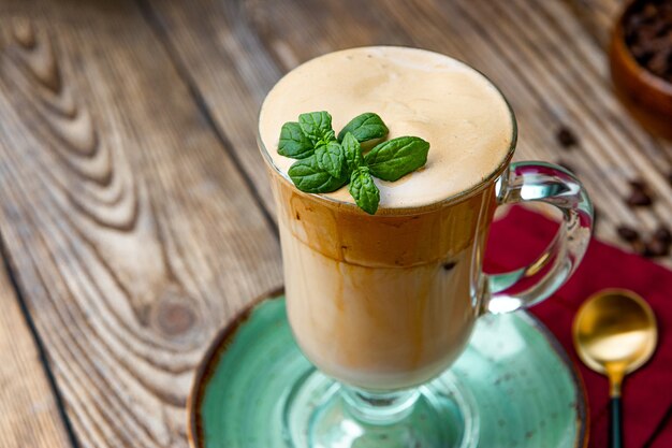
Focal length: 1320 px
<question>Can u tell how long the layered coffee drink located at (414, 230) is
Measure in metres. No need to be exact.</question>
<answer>0.10 m</answer>
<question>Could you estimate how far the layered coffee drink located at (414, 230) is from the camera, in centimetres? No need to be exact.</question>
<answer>37 cm</answer>
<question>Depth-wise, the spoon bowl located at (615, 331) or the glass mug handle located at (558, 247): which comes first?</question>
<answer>the glass mug handle</answer>
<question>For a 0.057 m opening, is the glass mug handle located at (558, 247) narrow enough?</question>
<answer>yes</answer>
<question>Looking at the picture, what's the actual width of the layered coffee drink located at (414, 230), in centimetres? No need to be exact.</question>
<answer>6 cm</answer>
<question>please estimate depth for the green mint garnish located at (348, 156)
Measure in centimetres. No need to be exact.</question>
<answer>36 cm</answer>
